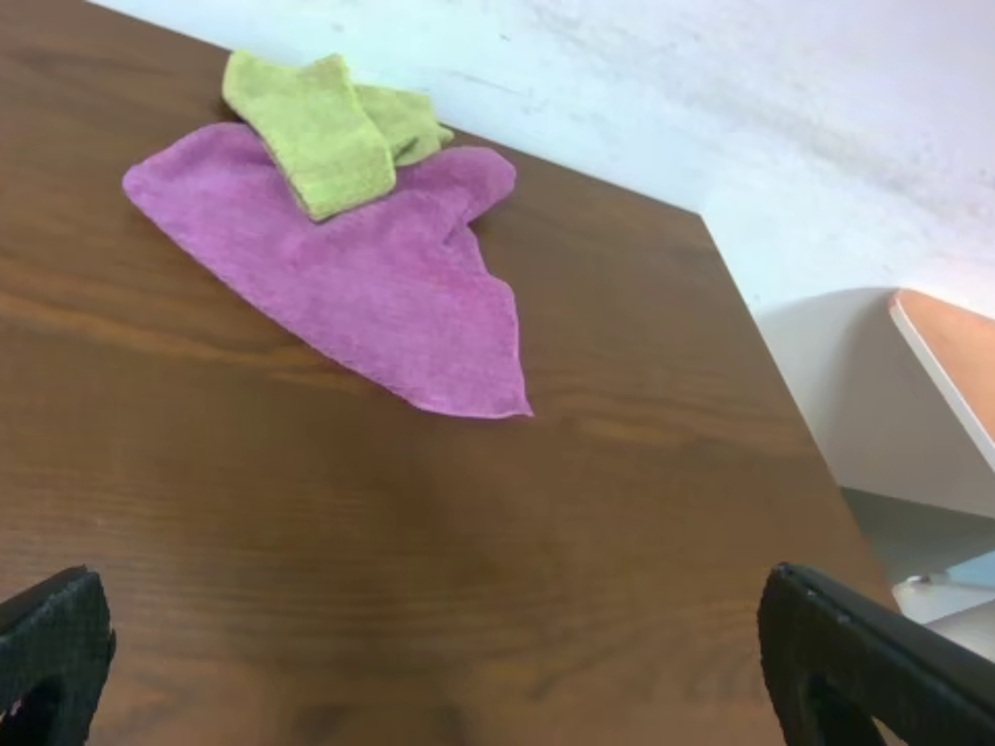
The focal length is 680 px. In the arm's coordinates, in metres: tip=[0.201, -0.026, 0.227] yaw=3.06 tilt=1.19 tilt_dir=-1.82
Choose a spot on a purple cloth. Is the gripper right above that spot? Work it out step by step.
Purple cloth: at (372, 280)
Where the gripper would land: below the image
Offset right in the image: about 0.050 m
Offset up in the image: about 0.325 m
Image right, in the arm's axes = (cos(yaw), sin(yaw)) = (cos(3.06), sin(3.06)) = (-0.997, 0.082)
Image up, in the arm's axes = (-sin(yaw), cos(yaw)) = (-0.082, -0.997)
Move = offset right * image right + offset up * image up = 0.050 * (-0.997, 0.082) + 0.325 * (-0.082, -0.997) = (-0.077, -0.320) m
New position = tip + move = (0.201, -0.026) + (-0.077, -0.320) = (0.124, -0.346) m
Length of the move = sqrt((-0.077)^2 + (-0.320)^2) = 0.329 m
Lined up (within 0.02 m)? 0.329 >= 0.02, so no
